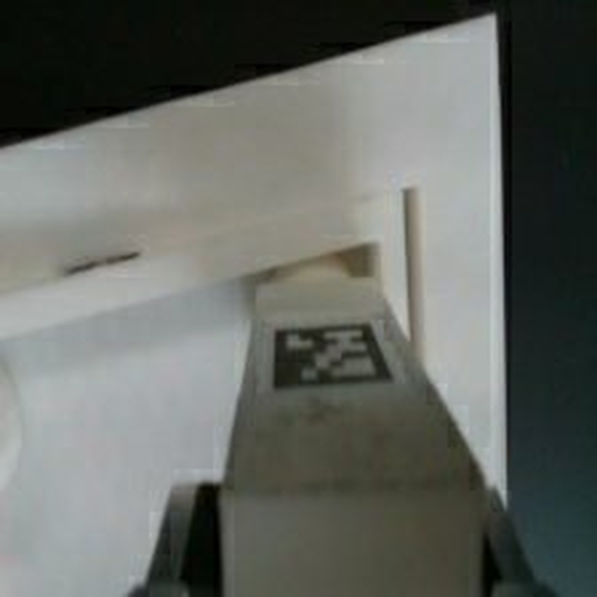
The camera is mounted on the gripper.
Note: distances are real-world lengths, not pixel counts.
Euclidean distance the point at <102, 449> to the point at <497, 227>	13.5 cm.
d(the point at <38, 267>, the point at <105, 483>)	5.6 cm.
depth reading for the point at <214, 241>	11.2 cm.
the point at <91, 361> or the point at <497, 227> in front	The point at <497, 227>.
